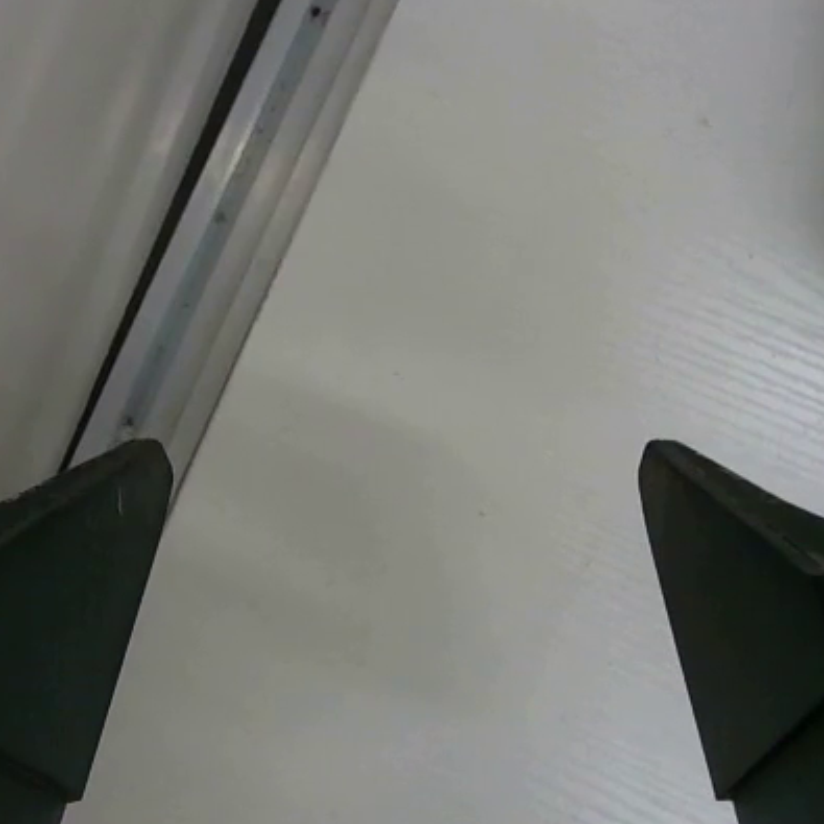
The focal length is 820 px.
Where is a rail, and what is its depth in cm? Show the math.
Position in the image: (257, 172)
Edge pixels: (220, 140), (315, 183)
Apparent span = √((315 - 220)² + (183 - 140)²) = 104 px
True span ≈ 3.4 cm
Distance from the camera = focal length × true span / apparent span = 820 × 3.4 / 104 = 26.8 cm
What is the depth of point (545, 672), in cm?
24.5
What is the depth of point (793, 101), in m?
0.245
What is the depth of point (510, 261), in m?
0.248
